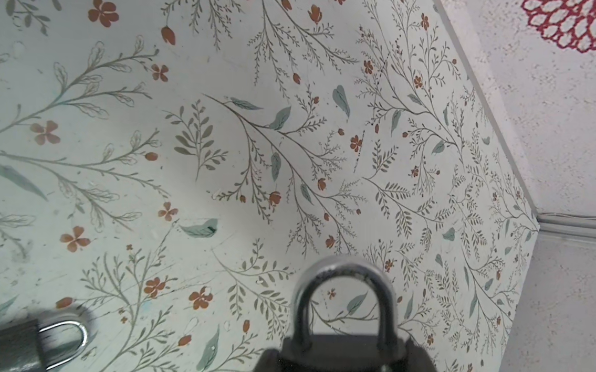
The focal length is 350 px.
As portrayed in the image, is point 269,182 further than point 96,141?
Yes

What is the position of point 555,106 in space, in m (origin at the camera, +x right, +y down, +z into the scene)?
(0.412, -0.120, 0.506)

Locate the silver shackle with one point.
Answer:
(343, 290)

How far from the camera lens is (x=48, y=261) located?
237 mm

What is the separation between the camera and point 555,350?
586 millimetres

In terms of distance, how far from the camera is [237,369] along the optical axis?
30.9 centimetres

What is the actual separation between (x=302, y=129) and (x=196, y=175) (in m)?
0.104

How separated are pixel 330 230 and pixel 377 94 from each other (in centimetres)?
15.3

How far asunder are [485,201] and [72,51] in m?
0.546

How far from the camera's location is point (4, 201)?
8.84 inches

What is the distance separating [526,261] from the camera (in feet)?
2.085

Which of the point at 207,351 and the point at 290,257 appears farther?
the point at 290,257

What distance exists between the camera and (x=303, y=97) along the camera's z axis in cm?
33.2

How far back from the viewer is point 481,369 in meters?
0.545

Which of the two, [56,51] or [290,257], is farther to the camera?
[290,257]

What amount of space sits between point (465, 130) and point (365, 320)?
0.298m

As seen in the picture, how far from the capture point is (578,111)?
48.9 cm

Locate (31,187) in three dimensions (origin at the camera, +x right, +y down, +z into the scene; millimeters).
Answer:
(-153, 0, 230)
